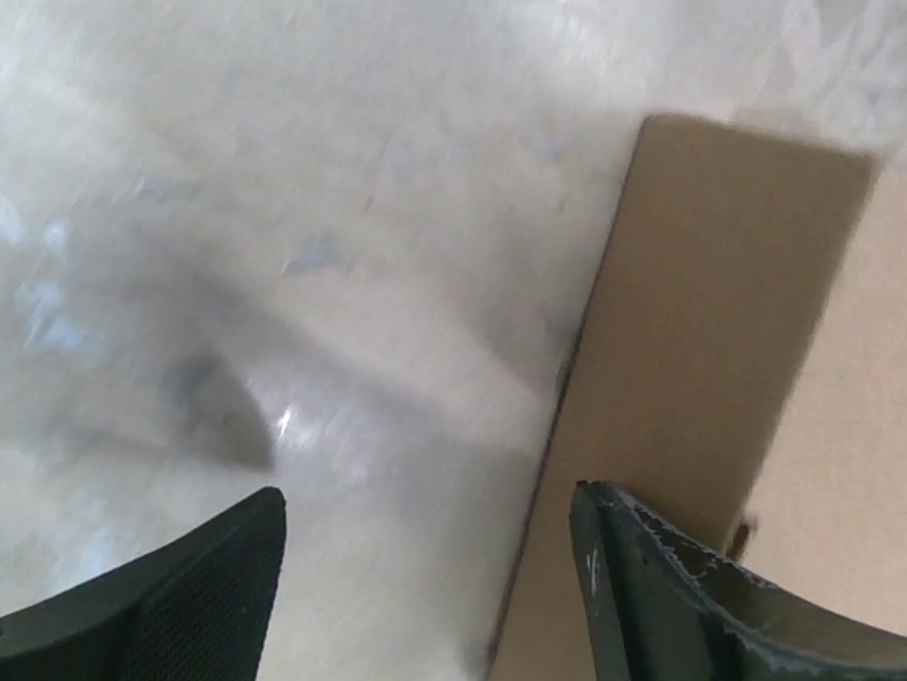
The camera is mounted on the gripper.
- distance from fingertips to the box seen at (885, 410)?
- Approx. 8.8 centimeters
